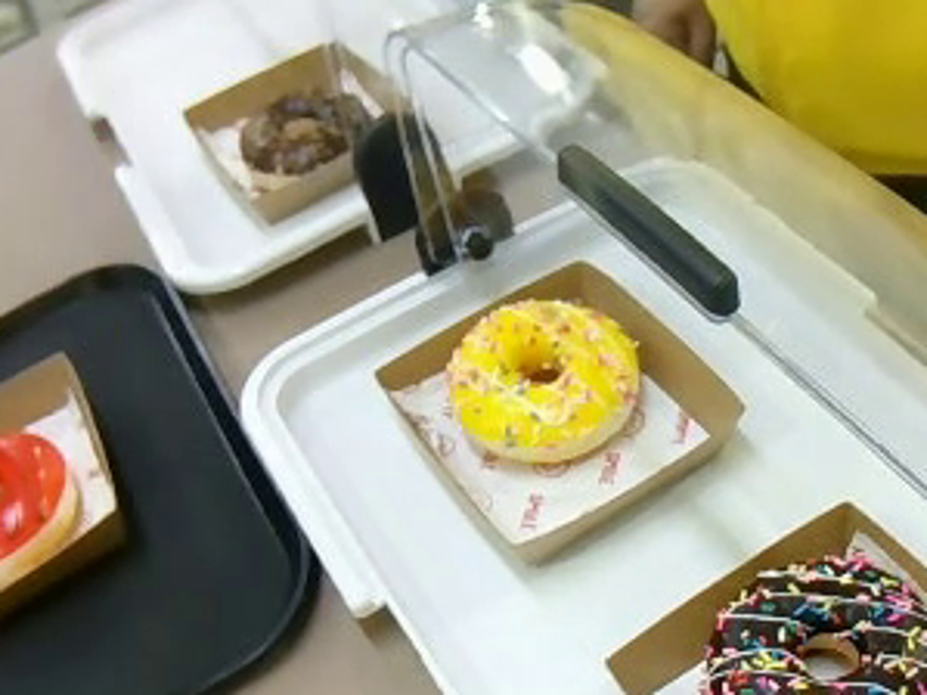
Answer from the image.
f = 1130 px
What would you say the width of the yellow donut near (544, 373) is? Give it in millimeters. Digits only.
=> 96
